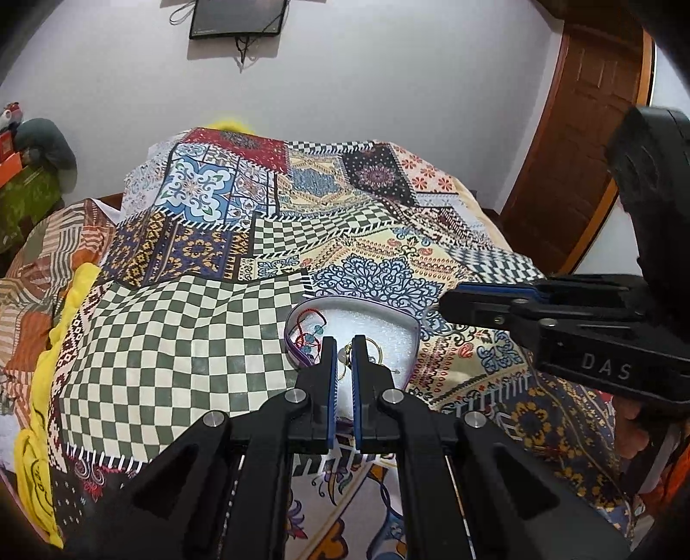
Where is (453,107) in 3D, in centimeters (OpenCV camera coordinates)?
(64.4, -101.8, 125.7)

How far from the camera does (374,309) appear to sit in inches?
8.13

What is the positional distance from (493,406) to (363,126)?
4.595ft

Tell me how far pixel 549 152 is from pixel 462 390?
6.882 feet

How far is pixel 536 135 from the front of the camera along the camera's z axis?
141.5 cm

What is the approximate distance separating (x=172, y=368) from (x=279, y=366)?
8.5 cm

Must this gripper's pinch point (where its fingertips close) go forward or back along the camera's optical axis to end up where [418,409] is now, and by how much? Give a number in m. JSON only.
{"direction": "back", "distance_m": 0.059}

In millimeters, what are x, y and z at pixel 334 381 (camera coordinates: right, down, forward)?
(-4, 37, 90)

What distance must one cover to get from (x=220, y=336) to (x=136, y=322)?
0.279 feet

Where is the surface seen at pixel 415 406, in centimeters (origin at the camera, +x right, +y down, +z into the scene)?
(2.1, 4.0, 7.3)

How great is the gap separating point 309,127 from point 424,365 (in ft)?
4.200

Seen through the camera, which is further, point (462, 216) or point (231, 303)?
point (462, 216)

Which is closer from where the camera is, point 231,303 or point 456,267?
point 231,303

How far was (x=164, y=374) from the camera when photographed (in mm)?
152

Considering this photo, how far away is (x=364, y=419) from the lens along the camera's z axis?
2.82 inches

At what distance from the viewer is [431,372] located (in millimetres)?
191

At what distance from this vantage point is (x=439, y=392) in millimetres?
172

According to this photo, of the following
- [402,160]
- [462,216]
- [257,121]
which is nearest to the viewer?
[462,216]

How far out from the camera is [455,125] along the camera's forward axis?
1.353 metres

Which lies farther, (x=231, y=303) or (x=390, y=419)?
(x=231, y=303)

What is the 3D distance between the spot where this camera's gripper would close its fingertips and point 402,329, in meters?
0.077

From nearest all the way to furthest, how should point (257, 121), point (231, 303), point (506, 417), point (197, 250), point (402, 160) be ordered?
1. point (506, 417)
2. point (231, 303)
3. point (197, 250)
4. point (402, 160)
5. point (257, 121)

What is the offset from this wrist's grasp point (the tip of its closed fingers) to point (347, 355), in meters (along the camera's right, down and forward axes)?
(0.001, 0.021, 0.053)

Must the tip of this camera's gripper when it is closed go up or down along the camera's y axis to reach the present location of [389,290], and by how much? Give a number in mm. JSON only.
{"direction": "up", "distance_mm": 22}

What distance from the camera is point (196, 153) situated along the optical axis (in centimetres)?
37.7

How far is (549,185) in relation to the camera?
55.66 inches

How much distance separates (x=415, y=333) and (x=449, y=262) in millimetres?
119
